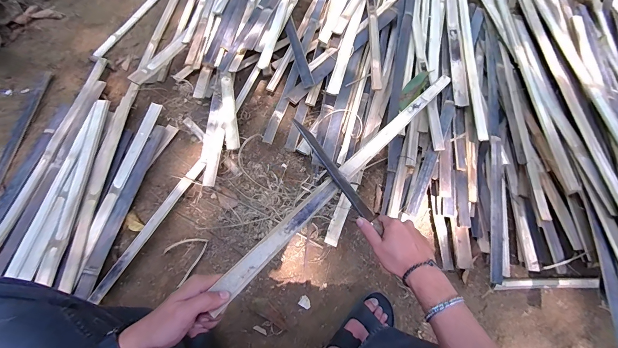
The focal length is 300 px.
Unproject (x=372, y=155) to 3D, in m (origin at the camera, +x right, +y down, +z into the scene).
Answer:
(0.127, -0.038, 0.602)

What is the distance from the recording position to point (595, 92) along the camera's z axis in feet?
2.46

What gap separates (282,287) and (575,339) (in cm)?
72.3

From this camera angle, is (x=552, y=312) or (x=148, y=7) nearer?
(x=552, y=312)

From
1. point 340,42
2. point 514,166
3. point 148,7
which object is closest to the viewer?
point 514,166

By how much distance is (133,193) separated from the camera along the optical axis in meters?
0.79

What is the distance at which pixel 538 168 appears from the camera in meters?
0.78

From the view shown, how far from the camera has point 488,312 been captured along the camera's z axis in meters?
0.74

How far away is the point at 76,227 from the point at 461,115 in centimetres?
106.4

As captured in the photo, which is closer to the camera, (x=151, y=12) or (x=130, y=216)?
(x=130, y=216)

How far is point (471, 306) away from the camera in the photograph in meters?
0.75

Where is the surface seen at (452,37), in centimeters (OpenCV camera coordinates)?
(45.1, -42.7, 93.6)

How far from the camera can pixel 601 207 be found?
662 mm

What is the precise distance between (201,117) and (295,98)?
0.943 ft

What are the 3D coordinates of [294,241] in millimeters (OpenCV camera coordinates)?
(-39, 178, 785)

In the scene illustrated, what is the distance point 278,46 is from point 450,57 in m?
0.54

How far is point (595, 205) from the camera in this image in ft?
2.20

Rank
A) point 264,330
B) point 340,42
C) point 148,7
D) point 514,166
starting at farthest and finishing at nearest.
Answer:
point 148,7 > point 340,42 > point 514,166 > point 264,330

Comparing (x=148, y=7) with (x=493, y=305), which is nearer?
(x=493, y=305)

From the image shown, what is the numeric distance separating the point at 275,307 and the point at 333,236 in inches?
8.90

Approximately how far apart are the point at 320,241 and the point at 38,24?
121.4cm

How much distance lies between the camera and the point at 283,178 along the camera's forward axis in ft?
2.73

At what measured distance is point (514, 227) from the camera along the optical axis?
78.5cm
